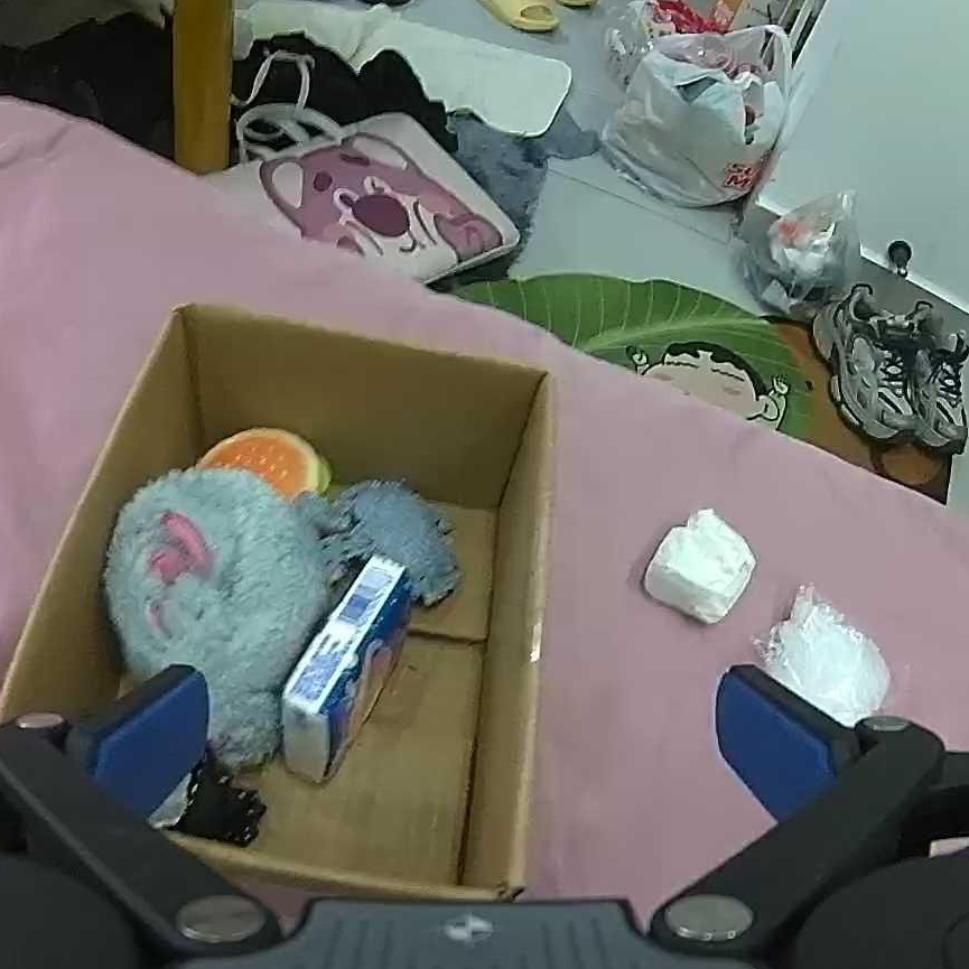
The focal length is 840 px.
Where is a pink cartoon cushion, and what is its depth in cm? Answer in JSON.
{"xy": [385, 201], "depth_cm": 103.8}
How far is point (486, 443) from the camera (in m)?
0.352
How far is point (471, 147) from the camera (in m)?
1.294
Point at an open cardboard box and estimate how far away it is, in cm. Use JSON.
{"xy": [525, 537], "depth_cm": 28.9}
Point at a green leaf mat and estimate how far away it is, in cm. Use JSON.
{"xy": [632, 318], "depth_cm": 115.7}
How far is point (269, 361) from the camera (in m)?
0.329
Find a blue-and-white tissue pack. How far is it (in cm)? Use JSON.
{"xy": [352, 665], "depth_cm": 27.3}
